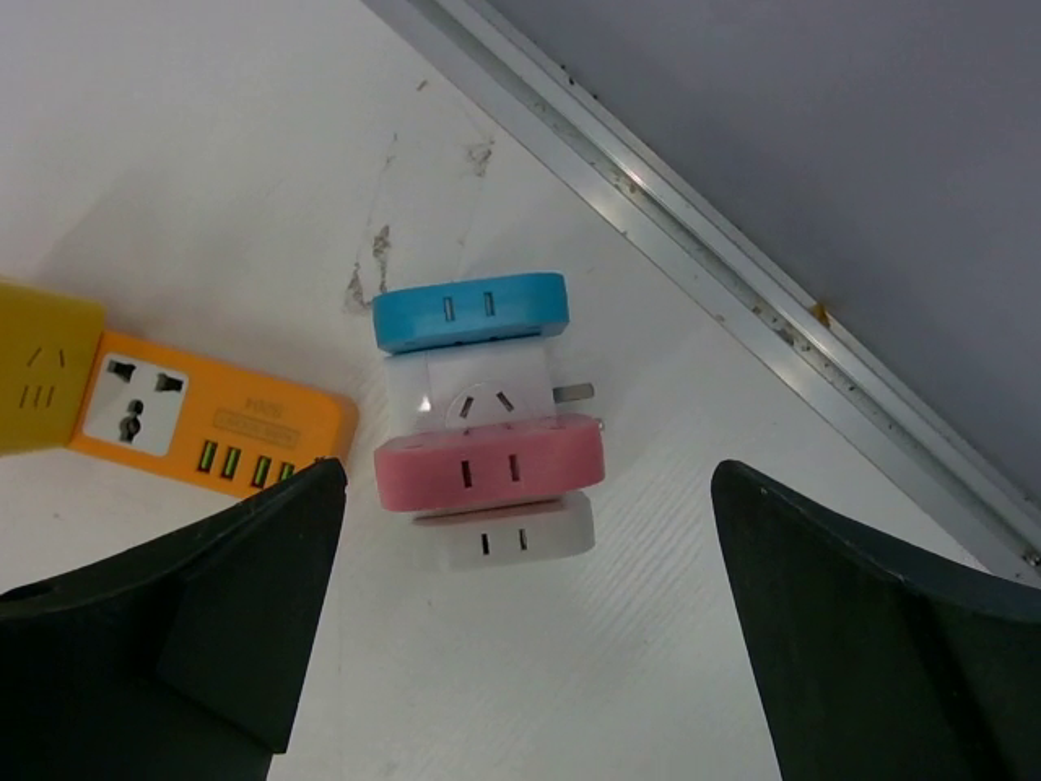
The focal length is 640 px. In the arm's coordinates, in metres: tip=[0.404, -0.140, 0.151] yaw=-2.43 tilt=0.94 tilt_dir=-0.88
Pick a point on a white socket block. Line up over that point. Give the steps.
White socket block: pixel (547, 529)
Spot straight below the gripper: (526, 472)
Offset right in the image ≈ 0.007 m
Offset up in the image ≈ -0.021 m
Image right, in the arm's axes = (cos(yaw), sin(yaw)) = (cos(-2.43), sin(-2.43)) = (-0.757, -0.653)
Image up, in the arm's axes = (-sin(yaw), cos(yaw)) = (0.653, -0.757)
Move = offset right × image right + offset up × image up = 0.007 × (-0.757, -0.653) + (-0.021) × (0.653, -0.757) = (-0.019, 0.011) m
Target = tip + move = (0.404, -0.140) + (-0.019, 0.011) = (0.385, -0.129) m
Distance to move = √((-0.019)² + 0.011²) = 0.022 m
Lined up to begin with (within 0.02 m)? 0.022 ≥ 0.02, so no
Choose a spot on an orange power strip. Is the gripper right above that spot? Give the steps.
Orange power strip: pixel (204, 422)
Spot straight below the gripper: (526, 472)
Offset right in the image ≈ -0.125 m
Offset up in the image ≈ 0.017 m
Image right, in the arm's axes = (cos(yaw), sin(yaw)) = (cos(-2.43), sin(-2.43)) = (-0.757, -0.653)
Image up, in the arm's axes = (-sin(yaw), cos(yaw)) = (0.653, -0.757)
Move = offset right × image right + offset up × image up = -0.125 × (-0.757, -0.653) + 0.017 × (0.653, -0.757) = (0.106, 0.069) m
Target = tip + move = (0.404, -0.140) + (0.106, 0.069) = (0.510, -0.071) m
Distance to move = √(0.106² + 0.069²) = 0.126 m
Lined up (within 0.02 m)? 0.126 ≥ 0.02, so no
